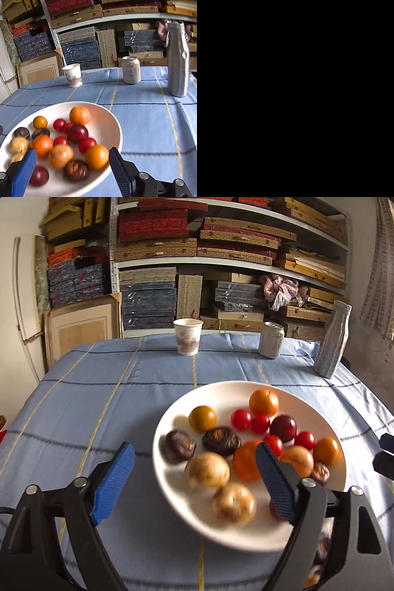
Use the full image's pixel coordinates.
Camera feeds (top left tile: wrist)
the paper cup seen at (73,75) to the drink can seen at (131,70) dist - 21.9 centimeters.
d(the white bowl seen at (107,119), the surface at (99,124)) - 2.0 centimeters.
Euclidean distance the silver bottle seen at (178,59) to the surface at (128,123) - 23.1 centimeters.
